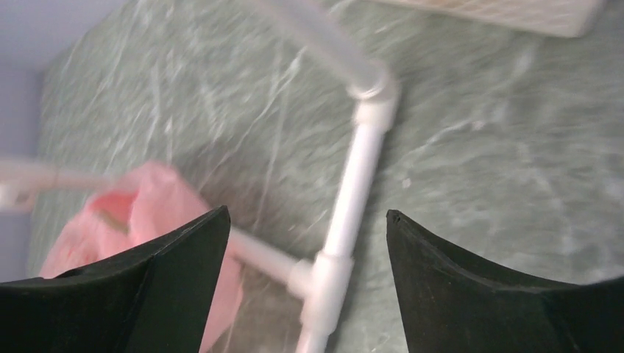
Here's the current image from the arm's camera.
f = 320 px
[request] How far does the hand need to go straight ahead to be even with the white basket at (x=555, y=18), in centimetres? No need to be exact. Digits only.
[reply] 16
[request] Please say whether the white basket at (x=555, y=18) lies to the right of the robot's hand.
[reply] Yes.
